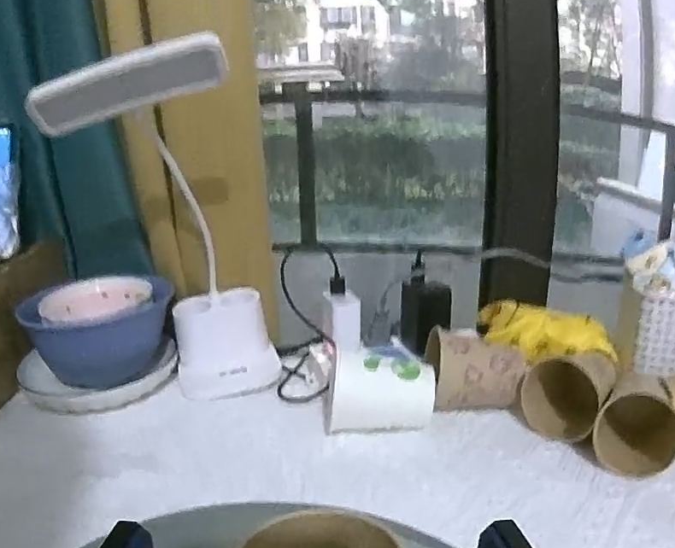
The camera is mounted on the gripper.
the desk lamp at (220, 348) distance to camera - 0.509 m.
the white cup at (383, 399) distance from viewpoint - 0.397 m.
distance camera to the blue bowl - 0.428 m.
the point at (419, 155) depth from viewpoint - 0.627 m.
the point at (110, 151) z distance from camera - 0.494 m.
